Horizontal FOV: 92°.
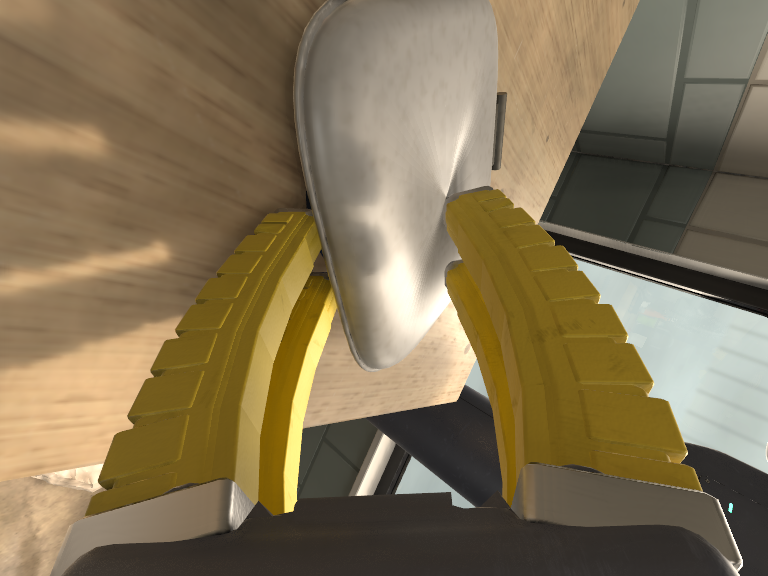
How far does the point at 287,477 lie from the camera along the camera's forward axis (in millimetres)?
95

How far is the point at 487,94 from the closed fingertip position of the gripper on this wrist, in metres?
0.110

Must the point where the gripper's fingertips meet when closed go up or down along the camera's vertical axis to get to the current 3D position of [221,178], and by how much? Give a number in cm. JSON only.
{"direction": "up", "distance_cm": 2.7}

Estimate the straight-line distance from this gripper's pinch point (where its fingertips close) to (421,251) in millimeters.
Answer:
34

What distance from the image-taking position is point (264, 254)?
0.377 feet

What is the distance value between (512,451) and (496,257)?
0.163 ft

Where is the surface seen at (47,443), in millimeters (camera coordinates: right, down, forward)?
(-112, 52, 122)

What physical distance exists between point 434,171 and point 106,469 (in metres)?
0.148

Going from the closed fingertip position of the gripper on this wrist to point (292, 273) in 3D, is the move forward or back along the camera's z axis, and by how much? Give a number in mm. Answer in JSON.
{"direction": "back", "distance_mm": 33}

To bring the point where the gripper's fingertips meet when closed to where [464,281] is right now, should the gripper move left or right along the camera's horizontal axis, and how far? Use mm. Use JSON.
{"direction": "right", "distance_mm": 29}

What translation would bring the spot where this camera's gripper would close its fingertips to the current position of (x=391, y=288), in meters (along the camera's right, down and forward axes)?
(0.002, 0.013, 0.015)

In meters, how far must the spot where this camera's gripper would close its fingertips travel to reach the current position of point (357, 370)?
0.120

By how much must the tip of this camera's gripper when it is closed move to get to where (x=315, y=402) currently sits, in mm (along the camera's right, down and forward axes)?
(-43, 82, 76)

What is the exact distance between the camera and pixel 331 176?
11.8 centimetres

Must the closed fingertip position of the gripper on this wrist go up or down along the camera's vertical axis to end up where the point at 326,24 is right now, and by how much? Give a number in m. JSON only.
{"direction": "up", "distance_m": 0.063}

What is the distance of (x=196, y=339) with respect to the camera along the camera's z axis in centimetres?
8.8

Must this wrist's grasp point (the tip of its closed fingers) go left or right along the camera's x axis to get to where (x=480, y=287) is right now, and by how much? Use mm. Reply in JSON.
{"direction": "right", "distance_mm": 27}

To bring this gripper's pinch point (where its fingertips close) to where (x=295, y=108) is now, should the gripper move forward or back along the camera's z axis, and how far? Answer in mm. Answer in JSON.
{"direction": "back", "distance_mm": 38}

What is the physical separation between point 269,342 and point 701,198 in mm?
1207

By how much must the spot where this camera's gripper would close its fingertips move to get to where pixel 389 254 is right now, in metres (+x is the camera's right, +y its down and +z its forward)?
(0.001, -0.001, 0.005)
